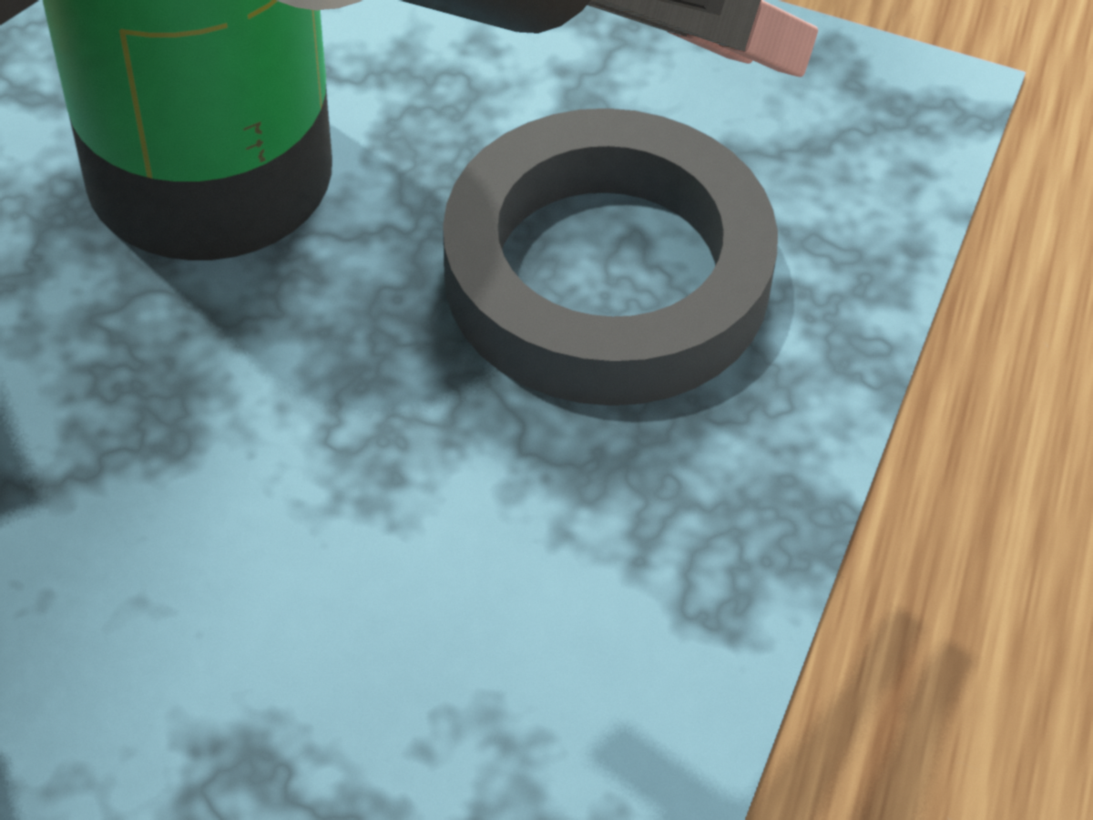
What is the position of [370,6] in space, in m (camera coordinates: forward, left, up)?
(0.782, 0.067, 0.154)

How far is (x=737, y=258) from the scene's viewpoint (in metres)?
0.680

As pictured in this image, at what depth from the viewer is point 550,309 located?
66.4 cm

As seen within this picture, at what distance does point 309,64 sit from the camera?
66.8 centimetres

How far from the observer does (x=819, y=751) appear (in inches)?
23.69

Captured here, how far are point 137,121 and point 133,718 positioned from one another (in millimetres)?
190

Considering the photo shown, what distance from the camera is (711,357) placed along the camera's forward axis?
66.9 cm

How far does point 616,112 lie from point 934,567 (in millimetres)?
198

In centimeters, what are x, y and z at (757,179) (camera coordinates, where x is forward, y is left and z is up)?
(70.1, -7.2, 7.9)

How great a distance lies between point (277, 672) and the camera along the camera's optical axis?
2.000ft

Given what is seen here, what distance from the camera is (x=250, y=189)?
0.683 metres

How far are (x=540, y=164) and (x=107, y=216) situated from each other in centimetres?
15.0

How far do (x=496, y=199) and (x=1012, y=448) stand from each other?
0.625ft

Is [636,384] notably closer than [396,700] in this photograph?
No

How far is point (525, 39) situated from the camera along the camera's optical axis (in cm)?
77.3

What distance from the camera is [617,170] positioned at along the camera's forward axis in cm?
71.8

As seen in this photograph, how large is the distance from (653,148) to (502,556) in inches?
6.38

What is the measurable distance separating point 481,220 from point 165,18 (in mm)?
129

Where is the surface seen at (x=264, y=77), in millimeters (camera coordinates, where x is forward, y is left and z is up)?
(649, 90, 105)

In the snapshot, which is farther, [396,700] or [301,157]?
[301,157]
